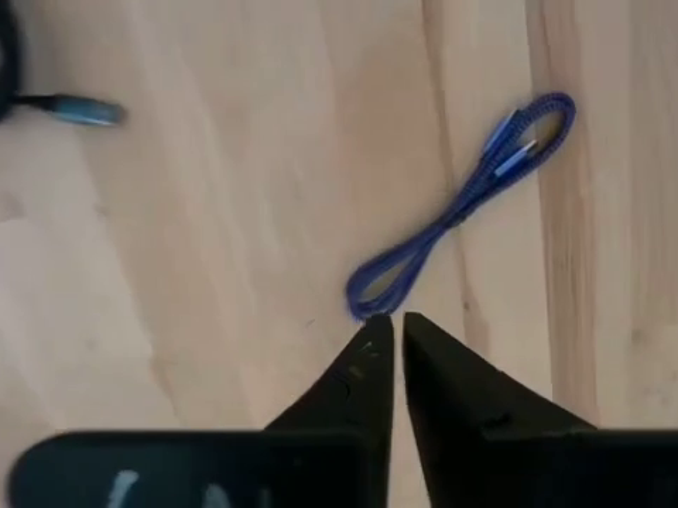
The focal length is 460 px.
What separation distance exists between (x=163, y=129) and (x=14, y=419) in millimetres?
222

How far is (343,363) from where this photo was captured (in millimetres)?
76

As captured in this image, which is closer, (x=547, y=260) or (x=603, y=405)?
(x=547, y=260)

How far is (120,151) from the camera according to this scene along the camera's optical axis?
24.2cm

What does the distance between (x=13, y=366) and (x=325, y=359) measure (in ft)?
0.648

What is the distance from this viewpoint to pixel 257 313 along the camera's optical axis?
265 mm

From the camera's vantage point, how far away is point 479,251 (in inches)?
9.59

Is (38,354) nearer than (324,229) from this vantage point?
No

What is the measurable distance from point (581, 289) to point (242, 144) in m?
0.197

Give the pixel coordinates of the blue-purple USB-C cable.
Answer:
(462, 212)

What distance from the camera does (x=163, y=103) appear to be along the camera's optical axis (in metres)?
0.233

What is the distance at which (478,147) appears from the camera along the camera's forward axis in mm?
227

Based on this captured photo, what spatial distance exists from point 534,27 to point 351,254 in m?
0.141

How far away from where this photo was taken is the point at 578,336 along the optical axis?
0.833ft

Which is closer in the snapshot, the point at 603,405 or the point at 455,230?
the point at 455,230

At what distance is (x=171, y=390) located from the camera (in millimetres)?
286

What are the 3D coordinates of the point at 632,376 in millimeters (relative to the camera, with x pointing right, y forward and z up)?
(171, 259, -71)

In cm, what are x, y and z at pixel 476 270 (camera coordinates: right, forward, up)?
(7.5, 24.7, -0.9)
